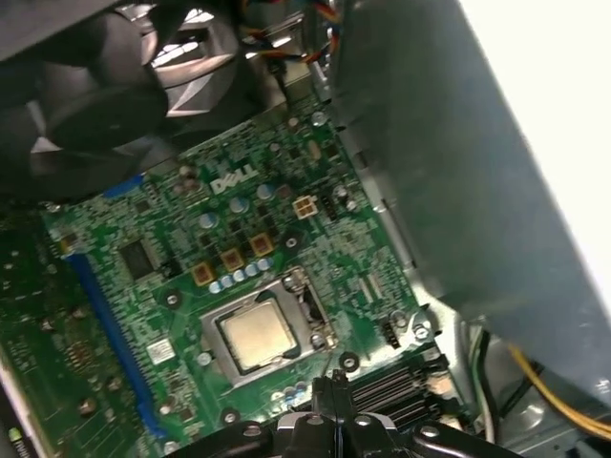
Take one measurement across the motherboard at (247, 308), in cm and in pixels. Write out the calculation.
True span ≈ 18.0 cm
Edge pixels: (31, 401), (392, 247)
Span in pixels = √((392 − 31)² + (401 − 247)²) = 392 px
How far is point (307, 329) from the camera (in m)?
0.211
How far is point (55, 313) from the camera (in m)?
0.178
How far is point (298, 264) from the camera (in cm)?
21.3
